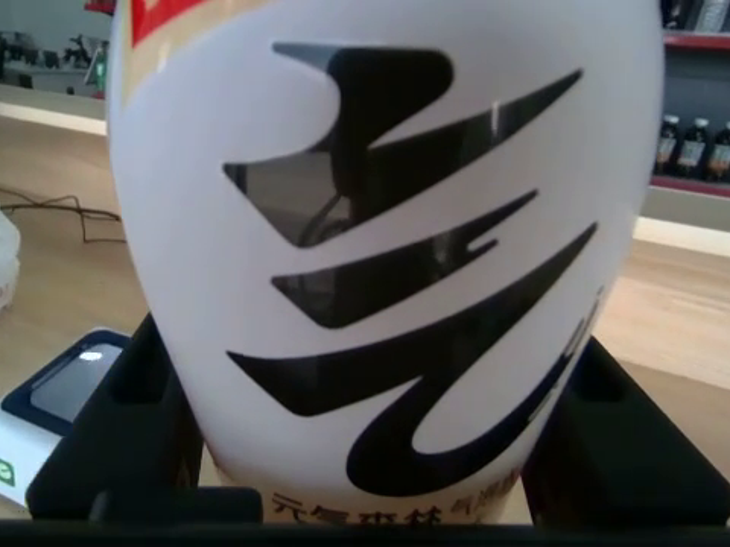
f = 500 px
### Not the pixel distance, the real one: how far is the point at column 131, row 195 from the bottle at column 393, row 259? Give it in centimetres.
It comes to 3.4 cm.

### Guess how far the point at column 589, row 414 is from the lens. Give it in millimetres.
Roughly 80 mm.

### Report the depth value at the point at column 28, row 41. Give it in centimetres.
That's 318.7 cm.

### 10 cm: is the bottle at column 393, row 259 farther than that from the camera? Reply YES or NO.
NO.

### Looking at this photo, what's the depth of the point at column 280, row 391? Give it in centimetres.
6.6 cm.

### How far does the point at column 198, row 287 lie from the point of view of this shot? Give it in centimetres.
6.1 cm.

